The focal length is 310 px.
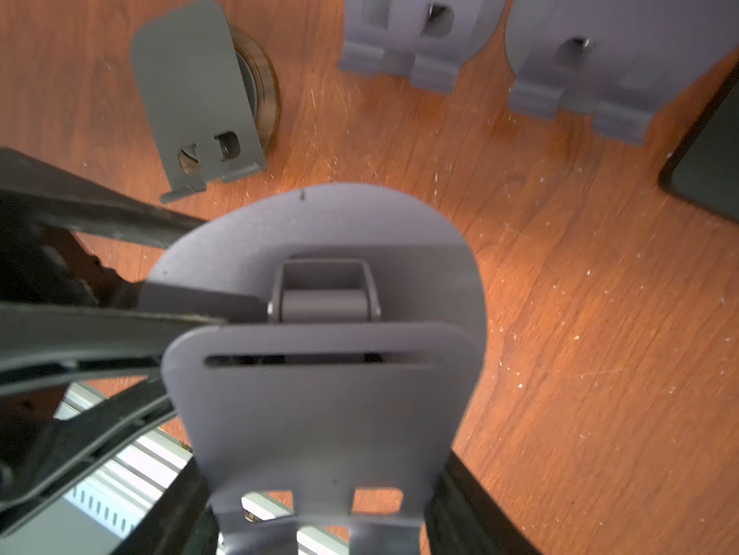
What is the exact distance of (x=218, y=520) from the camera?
0.268 feet

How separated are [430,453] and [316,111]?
0.610 ft

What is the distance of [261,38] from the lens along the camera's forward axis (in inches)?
7.39

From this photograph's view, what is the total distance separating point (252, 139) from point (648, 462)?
298 mm

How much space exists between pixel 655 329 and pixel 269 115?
0.25 meters

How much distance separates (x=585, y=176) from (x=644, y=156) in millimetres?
25

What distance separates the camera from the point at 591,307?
19.8cm

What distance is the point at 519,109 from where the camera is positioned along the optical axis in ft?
0.51

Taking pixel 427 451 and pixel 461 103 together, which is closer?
pixel 427 451

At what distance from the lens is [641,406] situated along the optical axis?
20.7cm

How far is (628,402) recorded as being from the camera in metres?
0.21

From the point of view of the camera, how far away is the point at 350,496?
0.08 m

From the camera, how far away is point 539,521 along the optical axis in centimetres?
23.1

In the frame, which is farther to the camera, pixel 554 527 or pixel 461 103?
pixel 554 527

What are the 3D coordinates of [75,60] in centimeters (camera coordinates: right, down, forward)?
(-22.3, -15.4, 20.4)

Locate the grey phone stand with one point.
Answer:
(319, 414)

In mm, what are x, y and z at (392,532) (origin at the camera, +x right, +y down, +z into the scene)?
(6, 68, 93)

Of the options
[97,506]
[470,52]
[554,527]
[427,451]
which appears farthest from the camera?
[97,506]
